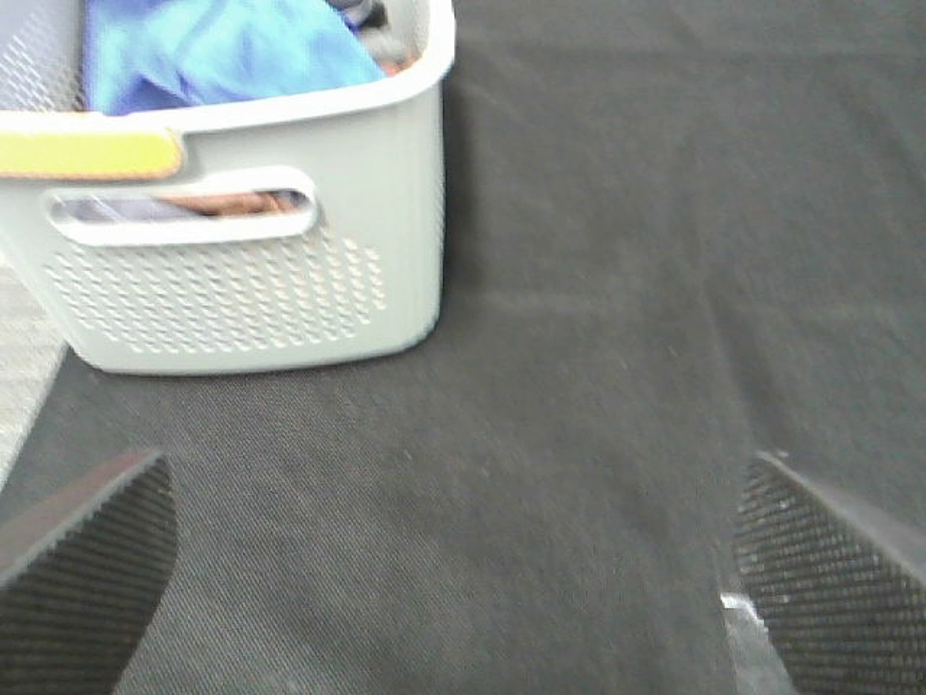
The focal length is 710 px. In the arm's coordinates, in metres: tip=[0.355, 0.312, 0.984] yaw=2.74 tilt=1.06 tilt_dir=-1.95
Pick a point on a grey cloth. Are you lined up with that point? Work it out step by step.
Grey cloth: at (486, 510)
Going straight down, the gripper lands: below the image
Gap right in the image ≈ 0.010 m
Gap up in the image ≈ 0.115 m
Image right, in the arm's axes = (cos(yaw), sin(yaw)) = (cos(2.74), sin(2.74)) = (-0.920, 0.391)
Image up, in the arm's axes = (-sin(yaw), cos(yaw)) = (-0.391, -0.920)
Move = gap right × image right + gap up × image up = 0.010 × (-0.920, 0.391) + 0.115 × (-0.391, -0.920) = (-0.054, -0.102) m
Goal = tip + move = (0.355, 0.312) + (-0.054, -0.102) = (0.301, 0.210) m
Distance to move = √((-0.054)² + (-0.102)²) = 0.115 m
Lined up (within 0.02 m)? 0.115 ≥ 0.02, so no
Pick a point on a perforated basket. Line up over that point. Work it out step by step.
Perforated basket: at (336, 281)
Going straight down, the gripper lands: below the image
Gap right in the image ≈ -0.071 m
Gap up in the image ≈ 0.211 m
Image right, in the arm's axes = (cos(yaw), sin(yaw)) = (cos(2.74), sin(2.74)) = (-0.920, 0.391)
Image up, in the arm's axes = (-sin(yaw), cos(yaw)) = (-0.391, -0.920)
Move = gap right × image right + gap up × image up = -0.071 × (-0.920, 0.391) + 0.211 × (-0.391, -0.920) = (-0.017, -0.222) m
Goal = tip + move = (0.355, 0.312) + (-0.017, -0.222) = (0.338, 0.090) m
Distance to move = √((-0.017)² + (-0.222)²) = 0.223 m
Lined up to begin with (within 0.02 m)? 0.223 ≥ 0.02, so no
